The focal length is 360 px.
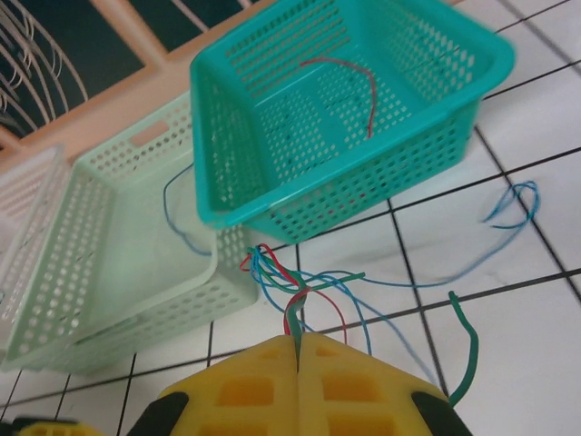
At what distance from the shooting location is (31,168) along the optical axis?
595 mm

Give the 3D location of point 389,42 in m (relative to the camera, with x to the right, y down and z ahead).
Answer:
(0.119, -0.214, 0.425)

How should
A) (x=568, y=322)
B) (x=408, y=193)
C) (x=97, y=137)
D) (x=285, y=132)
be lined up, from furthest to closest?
1. (x=97, y=137)
2. (x=285, y=132)
3. (x=408, y=193)
4. (x=568, y=322)

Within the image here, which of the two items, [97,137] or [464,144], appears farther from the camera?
[97,137]

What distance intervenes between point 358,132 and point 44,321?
0.412 m

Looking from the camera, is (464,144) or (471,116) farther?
(464,144)

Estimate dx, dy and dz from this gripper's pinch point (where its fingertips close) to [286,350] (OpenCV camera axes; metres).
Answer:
(-0.003, -0.006, -0.013)

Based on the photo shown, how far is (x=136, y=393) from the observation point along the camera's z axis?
0.354m

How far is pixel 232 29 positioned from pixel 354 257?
371 mm

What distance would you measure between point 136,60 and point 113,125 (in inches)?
5.61

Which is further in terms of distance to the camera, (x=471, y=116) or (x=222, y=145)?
(x=222, y=145)

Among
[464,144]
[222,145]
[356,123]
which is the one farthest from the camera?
[356,123]

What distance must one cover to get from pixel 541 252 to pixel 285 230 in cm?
20.1

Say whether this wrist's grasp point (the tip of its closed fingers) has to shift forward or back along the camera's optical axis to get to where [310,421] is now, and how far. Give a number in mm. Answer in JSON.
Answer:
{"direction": "back", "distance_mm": 38}

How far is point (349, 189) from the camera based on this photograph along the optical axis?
0.304 meters

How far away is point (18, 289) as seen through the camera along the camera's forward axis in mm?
416

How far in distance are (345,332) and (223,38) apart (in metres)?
0.419

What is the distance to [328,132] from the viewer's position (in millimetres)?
441

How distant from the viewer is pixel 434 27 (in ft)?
1.029

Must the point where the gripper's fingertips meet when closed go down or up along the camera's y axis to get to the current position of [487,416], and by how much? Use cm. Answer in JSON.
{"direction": "down", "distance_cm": 8.8}

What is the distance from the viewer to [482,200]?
0.304 m

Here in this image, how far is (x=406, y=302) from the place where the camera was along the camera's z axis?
0.934 ft

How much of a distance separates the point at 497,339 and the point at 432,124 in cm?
15.3

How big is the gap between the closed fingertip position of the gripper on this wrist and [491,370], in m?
0.203

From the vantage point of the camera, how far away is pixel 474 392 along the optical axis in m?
0.232

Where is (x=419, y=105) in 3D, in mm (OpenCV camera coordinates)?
(141, -126, 389)

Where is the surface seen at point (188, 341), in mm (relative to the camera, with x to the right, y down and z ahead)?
(-103, 121, 361)
